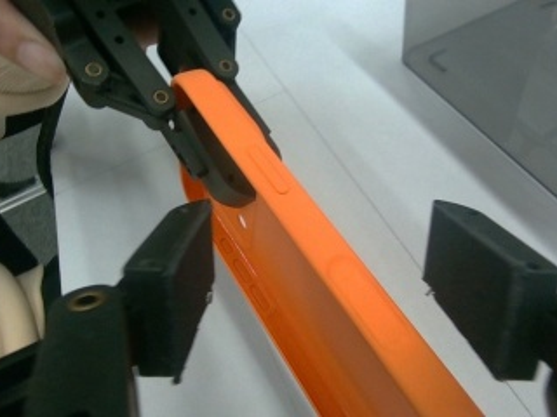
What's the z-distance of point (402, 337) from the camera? 0.069 m
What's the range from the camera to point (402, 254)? 0.214 m
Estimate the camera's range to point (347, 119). 0.280 m
